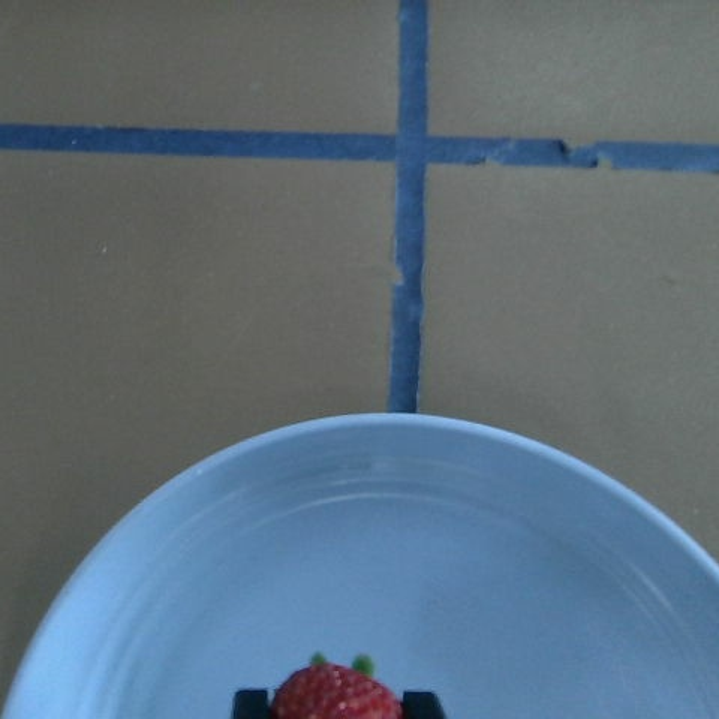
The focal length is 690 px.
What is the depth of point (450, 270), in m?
0.233
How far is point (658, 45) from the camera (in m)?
0.241
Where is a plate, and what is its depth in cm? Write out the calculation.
Position in the image: (507, 583)
Edges: (81, 566), (716, 566)
Size in pixels = 716 - 81 = 635 px
Physical size ≈ 17.8 cm
Distance from the camera = focal length * physical size / size in pixels = 690 * 17.8 / 635 = 19.3 cm
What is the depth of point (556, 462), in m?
0.198
